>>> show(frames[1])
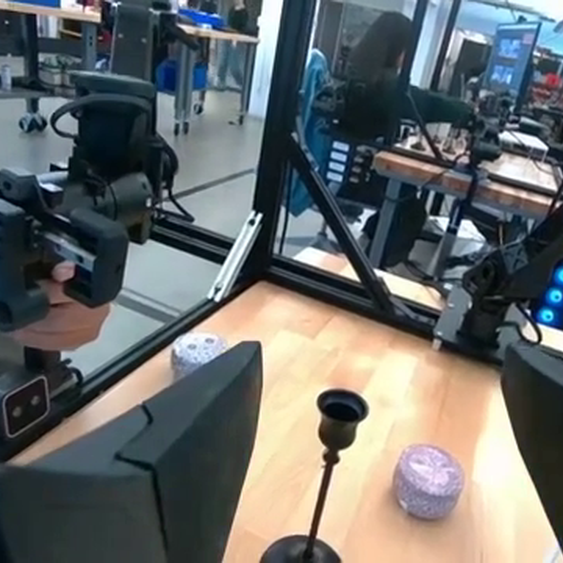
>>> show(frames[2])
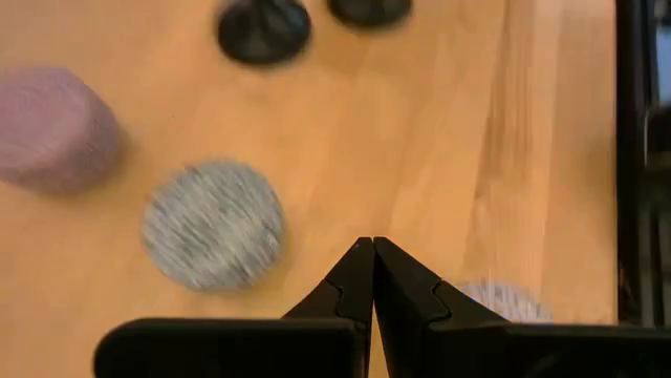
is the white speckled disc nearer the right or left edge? left
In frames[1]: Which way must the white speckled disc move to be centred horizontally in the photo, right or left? left
